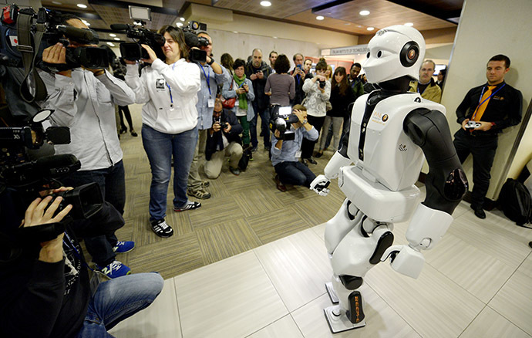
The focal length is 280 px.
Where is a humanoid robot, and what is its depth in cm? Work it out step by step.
Pixel: (387, 176)
Edges: (359, 326), (415, 30)
Size in the image = sqrt((415 - 359)^2 + (326 - 30)^2) = 301 px
True size: about 154.8 cm
Distance = focal length * true size / size in the image = 280 * 154.8 / 301 = 144.0 cm
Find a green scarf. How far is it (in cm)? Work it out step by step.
Pixel: (241, 96)
Edges: (235, 73), (245, 110)
Size in the image = sqrt((245 - 235)^2 + (110 - 73)^2) = 38 px
True size: about 54.6 cm
Distance = focal length * true size / size in the image = 280 * 54.6 / 38 = 402.3 cm
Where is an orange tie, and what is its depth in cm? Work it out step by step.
Pixel: (483, 104)
Edges: (474, 120), (492, 86)
Size in the image = sqrt((492 - 474)^2 + (120 - 86)^2) = 38 px
True size: about 38.6 cm
Distance = focal length * true size / size in the image = 280 * 38.6 / 38 = 284.4 cm
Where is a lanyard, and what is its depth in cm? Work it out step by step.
Pixel: (170, 89)
Edges: (170, 107), (173, 62)
Size in the image = sqrt((173 - 170)^2 + (107 - 62)^2) = 45 px
True size: about 34.2 cm
Distance = focal length * true size / size in the image = 280 * 34.2 / 45 = 212.8 cm
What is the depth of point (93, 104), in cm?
172.0
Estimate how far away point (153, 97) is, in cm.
209.2
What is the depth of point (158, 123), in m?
2.15
